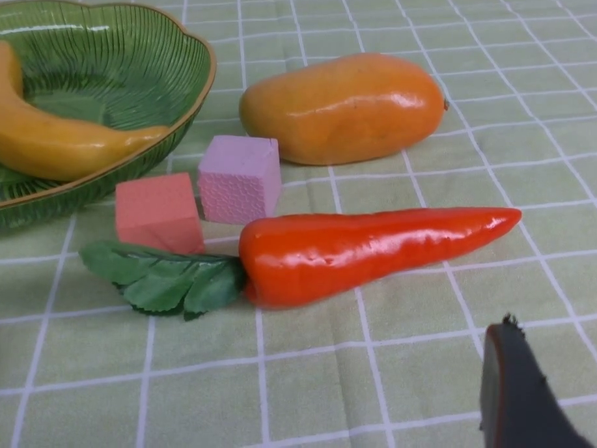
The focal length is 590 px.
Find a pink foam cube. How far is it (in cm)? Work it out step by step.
Location: (239, 173)
Endpoints: (238, 224), (242, 136)
Size in the image = sqrt((242 - 238)**2 + (224 - 136)**2) = 88 px
Actual size ~ 4.9 cm
Distance = focal length * actual size / size in the image = 590 * 4.9 / 88 = 32.9 cm
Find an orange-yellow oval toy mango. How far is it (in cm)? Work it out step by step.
Location: (355, 107)
Endpoints: (330, 60), (357, 161)
Size in the image = sqrt((357 - 330)**2 + (161 - 60)**2) = 105 px
Actual size ~ 6.3 cm
Distance = focal length * actual size / size in the image = 590 * 6.3 / 105 = 35.4 cm
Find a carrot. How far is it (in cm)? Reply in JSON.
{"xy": [312, 254], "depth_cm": 26.5}
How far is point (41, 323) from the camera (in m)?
0.277
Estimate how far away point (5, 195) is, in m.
0.342
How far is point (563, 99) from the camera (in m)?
0.425
